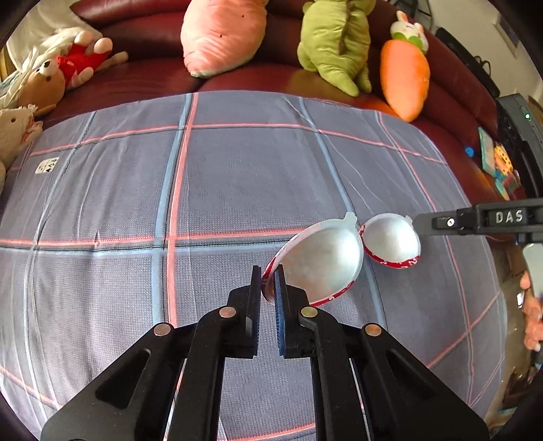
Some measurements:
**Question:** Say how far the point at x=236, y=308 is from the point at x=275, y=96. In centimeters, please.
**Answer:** Around 31.4cm, point to point.

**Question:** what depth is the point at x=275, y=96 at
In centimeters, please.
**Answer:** Approximately 28.8cm.

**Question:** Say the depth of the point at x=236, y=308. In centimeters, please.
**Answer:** Approximately 8.0cm.

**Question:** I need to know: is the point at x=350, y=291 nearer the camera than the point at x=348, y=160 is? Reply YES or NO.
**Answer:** YES

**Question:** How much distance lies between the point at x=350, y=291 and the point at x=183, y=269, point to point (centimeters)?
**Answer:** Somewhere around 13.4cm.

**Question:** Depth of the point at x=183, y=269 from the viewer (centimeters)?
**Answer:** 14.4cm, roughly.

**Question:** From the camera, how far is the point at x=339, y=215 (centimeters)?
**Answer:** Depth: 19.4cm.

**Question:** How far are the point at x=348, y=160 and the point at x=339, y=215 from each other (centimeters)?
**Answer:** They're about 9.2cm apart.

